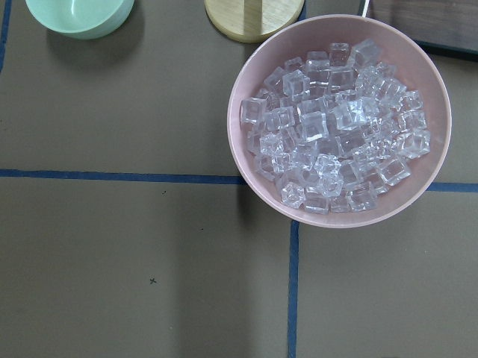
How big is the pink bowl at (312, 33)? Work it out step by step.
Actual size ≈ 20.5 cm
Opposite edges: (228, 121), (451, 121)
Size in the image = 451 − 228 = 223 px
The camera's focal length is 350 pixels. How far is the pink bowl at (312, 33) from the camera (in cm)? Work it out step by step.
Distance from the camera = focal length × actual size / size in the image = 350 × 20.5 / 223 = 32.2 cm
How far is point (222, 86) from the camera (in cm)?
43.5
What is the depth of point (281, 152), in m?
0.36
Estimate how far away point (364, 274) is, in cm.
39.5
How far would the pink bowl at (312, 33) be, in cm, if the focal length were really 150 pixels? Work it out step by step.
Distance from the camera = focal length × actual size / size in the image = 150 × 20.5 / 223 = 13.8 cm
